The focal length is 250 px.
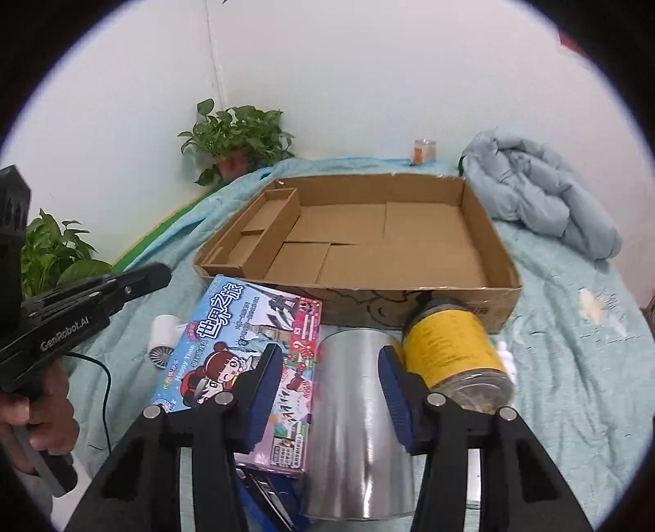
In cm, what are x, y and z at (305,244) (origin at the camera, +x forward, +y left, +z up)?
(46.3, 4.5, 7.3)

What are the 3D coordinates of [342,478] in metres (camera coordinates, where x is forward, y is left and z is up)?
(0.125, -0.008, -0.124)

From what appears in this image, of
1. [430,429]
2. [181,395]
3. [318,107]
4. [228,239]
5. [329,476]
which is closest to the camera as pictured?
[430,429]

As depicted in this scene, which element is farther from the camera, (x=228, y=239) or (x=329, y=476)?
(x=228, y=239)

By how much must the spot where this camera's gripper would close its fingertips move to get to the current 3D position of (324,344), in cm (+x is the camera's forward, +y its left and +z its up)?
(8.9, 0.6, -1.7)

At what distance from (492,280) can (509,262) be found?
0.057 meters

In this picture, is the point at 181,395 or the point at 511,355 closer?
the point at 181,395

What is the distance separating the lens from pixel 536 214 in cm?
38.8

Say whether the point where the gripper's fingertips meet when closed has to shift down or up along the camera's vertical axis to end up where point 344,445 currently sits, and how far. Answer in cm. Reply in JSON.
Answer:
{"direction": "down", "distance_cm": 7.3}

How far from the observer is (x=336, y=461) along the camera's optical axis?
136 mm

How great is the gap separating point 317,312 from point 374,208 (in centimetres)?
35.5

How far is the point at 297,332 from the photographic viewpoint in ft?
0.802

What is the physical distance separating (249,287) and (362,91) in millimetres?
917

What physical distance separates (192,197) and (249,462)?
3.484ft

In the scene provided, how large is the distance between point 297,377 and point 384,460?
10.3cm

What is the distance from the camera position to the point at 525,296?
0.291m

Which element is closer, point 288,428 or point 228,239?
point 288,428

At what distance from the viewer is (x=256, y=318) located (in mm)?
242

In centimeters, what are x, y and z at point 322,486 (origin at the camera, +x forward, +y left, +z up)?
(12.4, 0.4, -13.2)

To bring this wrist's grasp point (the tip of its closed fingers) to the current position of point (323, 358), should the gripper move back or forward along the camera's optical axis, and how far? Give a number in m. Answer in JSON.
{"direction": "forward", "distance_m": 0.081}

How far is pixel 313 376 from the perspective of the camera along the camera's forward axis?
0.211 metres

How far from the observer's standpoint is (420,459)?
0.590 feet

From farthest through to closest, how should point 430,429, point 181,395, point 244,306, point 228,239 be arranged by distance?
1. point 228,239
2. point 244,306
3. point 181,395
4. point 430,429

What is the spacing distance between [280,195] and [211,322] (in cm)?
38.5

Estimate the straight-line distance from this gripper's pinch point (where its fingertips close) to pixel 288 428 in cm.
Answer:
8.9

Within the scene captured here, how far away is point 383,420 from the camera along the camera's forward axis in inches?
6.13

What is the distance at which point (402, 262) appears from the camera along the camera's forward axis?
38.8 cm
